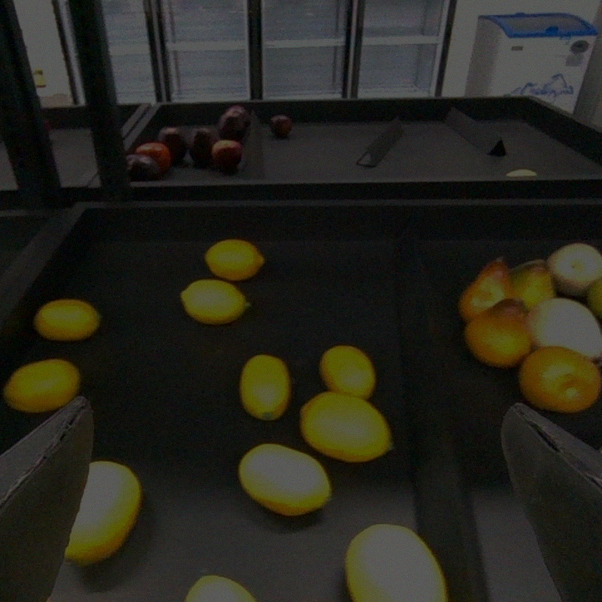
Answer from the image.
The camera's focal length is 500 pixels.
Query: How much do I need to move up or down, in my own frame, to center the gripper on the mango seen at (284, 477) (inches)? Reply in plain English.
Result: 11.7in down in the tool frame.
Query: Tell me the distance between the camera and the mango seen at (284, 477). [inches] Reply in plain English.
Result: Roughly 18.2in.
